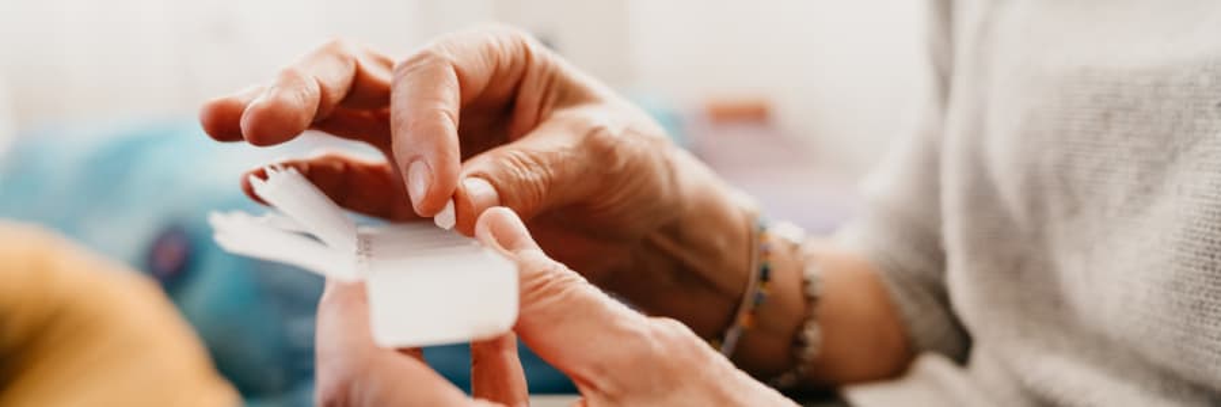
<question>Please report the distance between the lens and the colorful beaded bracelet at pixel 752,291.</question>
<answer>Around 378 mm</answer>
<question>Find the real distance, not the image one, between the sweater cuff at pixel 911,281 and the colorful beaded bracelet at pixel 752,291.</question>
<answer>Around 78 mm</answer>
